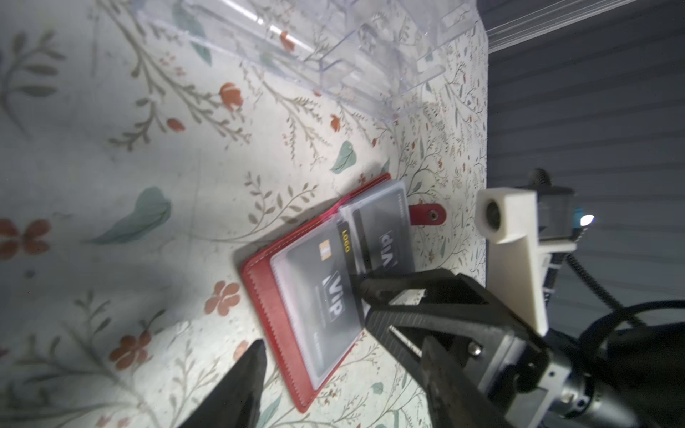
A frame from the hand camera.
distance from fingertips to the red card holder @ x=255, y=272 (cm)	6
